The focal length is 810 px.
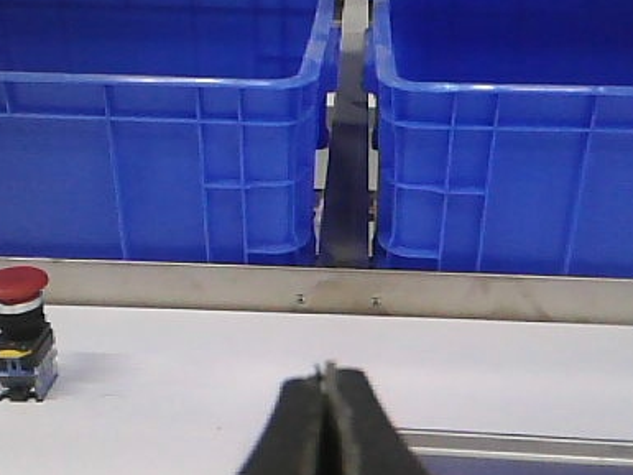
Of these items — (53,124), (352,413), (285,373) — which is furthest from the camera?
(53,124)

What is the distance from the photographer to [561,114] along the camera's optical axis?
535 mm

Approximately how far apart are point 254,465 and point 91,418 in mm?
423

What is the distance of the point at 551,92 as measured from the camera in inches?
20.77

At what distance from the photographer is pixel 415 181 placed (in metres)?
0.573

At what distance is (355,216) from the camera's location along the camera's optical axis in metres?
0.672

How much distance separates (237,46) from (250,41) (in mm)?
15

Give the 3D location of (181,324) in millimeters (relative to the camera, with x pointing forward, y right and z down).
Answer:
(591, -98, 63)

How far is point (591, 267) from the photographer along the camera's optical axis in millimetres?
597

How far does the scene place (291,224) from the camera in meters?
0.597

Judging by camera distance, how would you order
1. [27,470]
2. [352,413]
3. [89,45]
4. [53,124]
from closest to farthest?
[352,413] → [27,470] → [53,124] → [89,45]

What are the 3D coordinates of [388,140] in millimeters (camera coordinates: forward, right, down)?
(571, 51, -69)

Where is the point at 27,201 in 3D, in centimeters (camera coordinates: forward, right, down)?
(59.9, -21.4, -2.7)

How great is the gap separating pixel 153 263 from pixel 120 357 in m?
0.087

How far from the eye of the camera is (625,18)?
796 mm

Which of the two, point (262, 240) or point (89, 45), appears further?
point (89, 45)

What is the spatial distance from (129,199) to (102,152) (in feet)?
0.133

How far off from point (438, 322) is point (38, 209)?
1.010ft

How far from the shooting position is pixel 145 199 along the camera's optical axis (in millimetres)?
591

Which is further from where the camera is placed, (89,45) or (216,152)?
(89,45)

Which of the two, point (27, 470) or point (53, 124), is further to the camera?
point (53, 124)

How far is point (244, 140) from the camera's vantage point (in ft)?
1.840

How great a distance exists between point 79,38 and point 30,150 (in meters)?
0.302
